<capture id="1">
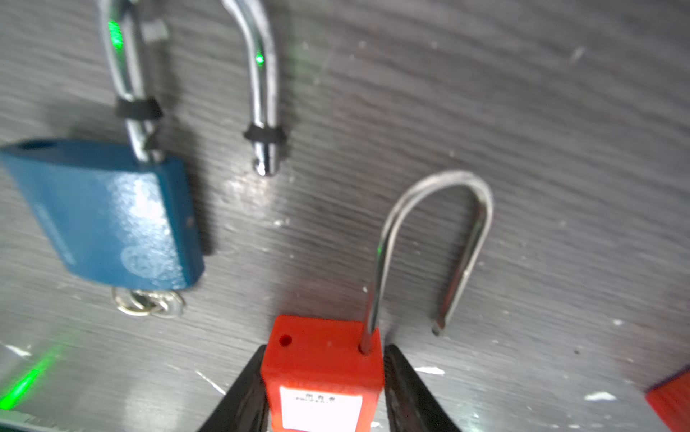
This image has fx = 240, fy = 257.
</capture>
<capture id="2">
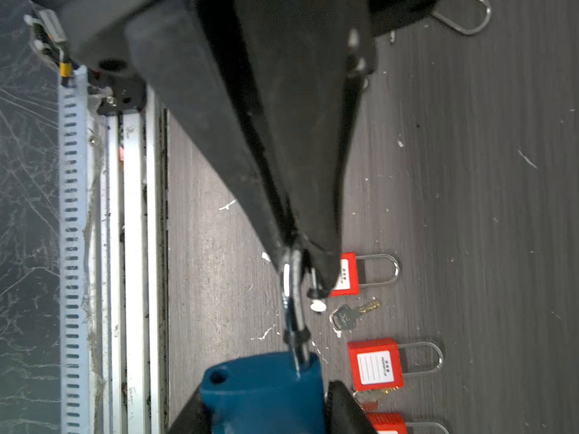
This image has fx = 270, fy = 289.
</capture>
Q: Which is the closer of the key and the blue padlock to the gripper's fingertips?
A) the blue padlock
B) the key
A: A) the blue padlock
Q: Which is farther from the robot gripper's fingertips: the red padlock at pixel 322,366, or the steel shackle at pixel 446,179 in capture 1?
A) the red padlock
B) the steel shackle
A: B) the steel shackle
